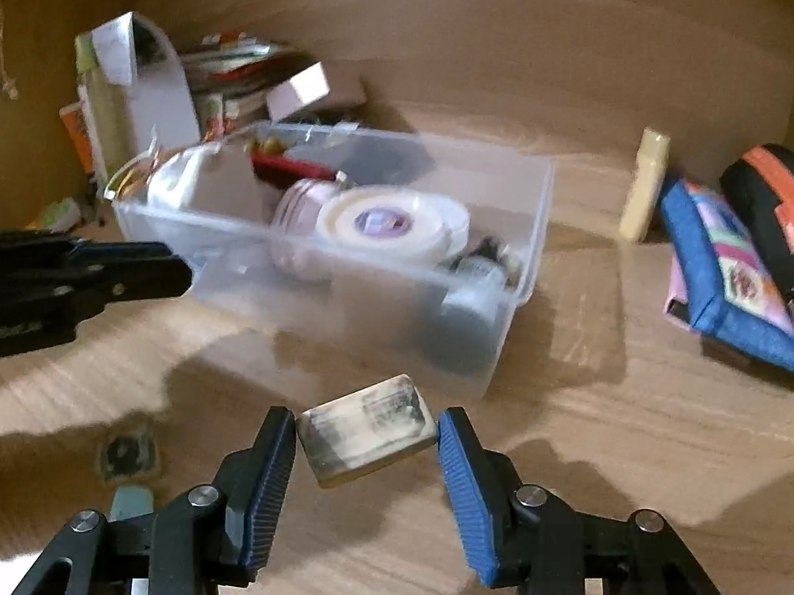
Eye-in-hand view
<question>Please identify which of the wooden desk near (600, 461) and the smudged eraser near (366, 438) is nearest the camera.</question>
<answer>The smudged eraser.</answer>
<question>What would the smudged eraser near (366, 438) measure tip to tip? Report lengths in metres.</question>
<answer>About 0.039 metres.</answer>
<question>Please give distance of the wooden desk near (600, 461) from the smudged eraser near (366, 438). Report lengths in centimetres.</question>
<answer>About 12.9 centimetres.</answer>
